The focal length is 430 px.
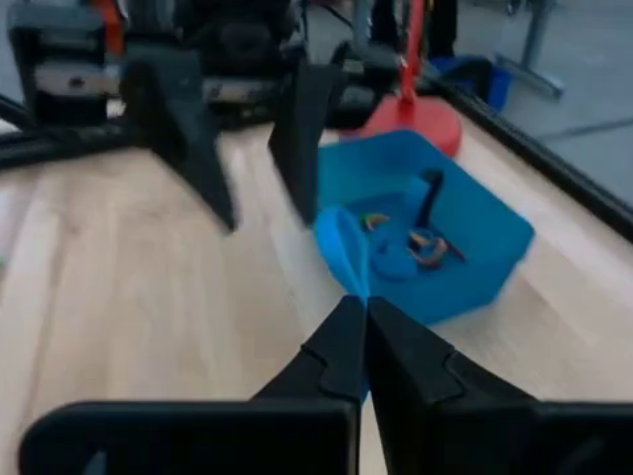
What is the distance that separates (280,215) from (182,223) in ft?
0.316

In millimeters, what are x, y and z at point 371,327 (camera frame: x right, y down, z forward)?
(11, 19, 88)

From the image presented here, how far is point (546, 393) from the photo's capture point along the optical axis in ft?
0.900

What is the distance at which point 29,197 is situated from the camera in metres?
0.467

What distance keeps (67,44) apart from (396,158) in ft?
1.031

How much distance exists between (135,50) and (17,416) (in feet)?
0.817

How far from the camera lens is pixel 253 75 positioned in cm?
22.0

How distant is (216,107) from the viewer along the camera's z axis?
0.224m

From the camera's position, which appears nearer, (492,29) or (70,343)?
(70,343)

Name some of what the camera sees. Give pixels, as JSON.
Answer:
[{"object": "blue rubber band", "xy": [342, 253]}]

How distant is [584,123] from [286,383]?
269.7 cm

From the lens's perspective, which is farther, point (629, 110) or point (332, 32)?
point (332, 32)

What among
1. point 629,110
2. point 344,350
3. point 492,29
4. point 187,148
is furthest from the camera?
point 492,29

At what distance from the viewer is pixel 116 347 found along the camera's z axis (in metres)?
0.316

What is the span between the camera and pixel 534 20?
8.391ft

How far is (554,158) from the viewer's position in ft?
1.494

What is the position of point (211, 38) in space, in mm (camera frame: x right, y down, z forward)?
(-50, -94, 202)

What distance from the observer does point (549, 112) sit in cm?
236.1
